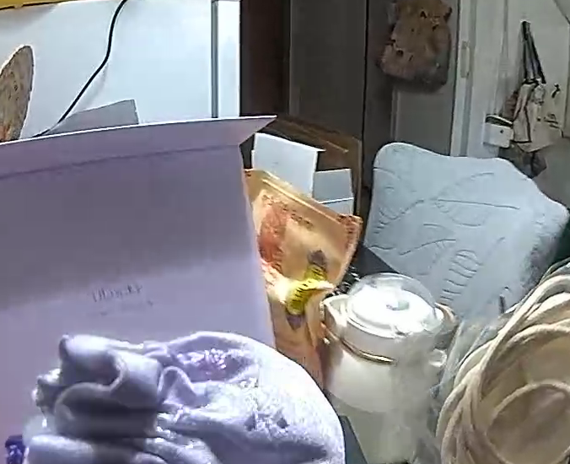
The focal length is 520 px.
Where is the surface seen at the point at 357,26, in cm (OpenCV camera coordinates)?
(47.5, -131.3, 310.7)

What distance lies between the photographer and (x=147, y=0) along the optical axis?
0.880 metres

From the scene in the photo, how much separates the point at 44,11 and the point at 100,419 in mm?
956

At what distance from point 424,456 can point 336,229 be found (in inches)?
8.74

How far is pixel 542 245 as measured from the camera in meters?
0.578

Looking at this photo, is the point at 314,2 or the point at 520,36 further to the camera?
the point at 314,2

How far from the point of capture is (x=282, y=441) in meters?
0.081

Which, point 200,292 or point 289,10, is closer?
point 200,292

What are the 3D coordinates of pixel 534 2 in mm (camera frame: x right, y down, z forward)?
(1075, -1002, 1881)

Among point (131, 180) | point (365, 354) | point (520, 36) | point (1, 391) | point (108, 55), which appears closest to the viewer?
point (1, 391)

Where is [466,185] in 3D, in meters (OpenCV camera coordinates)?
(0.294, -0.080, 0.802)

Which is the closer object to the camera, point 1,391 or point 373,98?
point 1,391

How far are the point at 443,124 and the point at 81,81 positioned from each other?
1669 mm

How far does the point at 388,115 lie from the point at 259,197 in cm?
256.5

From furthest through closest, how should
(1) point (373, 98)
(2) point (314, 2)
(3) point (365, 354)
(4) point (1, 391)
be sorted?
(2) point (314, 2) > (1) point (373, 98) > (3) point (365, 354) > (4) point (1, 391)

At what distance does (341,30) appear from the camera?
10.670 ft

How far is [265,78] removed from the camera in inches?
151.49

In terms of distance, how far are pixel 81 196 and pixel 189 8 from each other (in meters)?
0.719

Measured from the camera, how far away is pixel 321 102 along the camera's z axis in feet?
11.851

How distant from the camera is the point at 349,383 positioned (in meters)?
0.390

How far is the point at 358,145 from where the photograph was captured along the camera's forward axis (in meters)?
1.232

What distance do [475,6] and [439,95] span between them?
46.7 centimetres

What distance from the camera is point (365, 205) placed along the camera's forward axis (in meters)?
1.037
